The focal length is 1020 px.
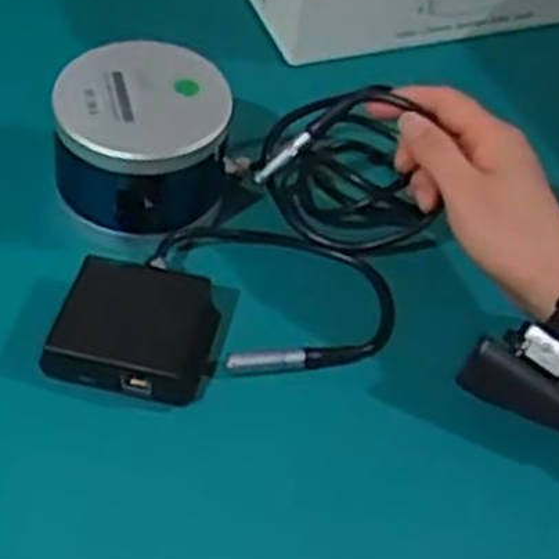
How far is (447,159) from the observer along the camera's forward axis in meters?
0.54

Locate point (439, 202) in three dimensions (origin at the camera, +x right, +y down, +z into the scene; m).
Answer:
(0.086, -0.042, 0.557)

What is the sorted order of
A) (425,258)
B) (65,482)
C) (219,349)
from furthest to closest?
1. (425,258)
2. (219,349)
3. (65,482)

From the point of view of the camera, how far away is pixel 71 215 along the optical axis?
58.6 cm

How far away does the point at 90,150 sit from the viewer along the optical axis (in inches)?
21.22

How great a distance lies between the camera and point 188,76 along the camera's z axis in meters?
0.57

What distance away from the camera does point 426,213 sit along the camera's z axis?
1.900 feet

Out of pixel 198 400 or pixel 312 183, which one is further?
pixel 312 183

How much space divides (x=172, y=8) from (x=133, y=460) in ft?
1.27

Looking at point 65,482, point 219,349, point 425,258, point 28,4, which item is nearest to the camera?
point 65,482

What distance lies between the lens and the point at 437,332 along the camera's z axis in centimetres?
56.9

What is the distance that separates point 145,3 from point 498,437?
1.382 ft

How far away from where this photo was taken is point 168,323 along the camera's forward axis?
544 millimetres

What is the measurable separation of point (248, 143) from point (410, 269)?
13.8 centimetres

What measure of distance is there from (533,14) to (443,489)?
0.40m

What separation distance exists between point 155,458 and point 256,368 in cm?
7.1

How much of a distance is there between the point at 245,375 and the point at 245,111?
20.9 cm

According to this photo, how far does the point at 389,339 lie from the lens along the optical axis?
561 millimetres

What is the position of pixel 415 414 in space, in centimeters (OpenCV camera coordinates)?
(7.0, 6.9, 53.9)

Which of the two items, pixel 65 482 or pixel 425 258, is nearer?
pixel 65 482

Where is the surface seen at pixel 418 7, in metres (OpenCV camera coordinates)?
(0.098, -0.191, 0.714)

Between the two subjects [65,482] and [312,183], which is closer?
[65,482]

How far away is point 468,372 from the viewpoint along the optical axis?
1.739 feet
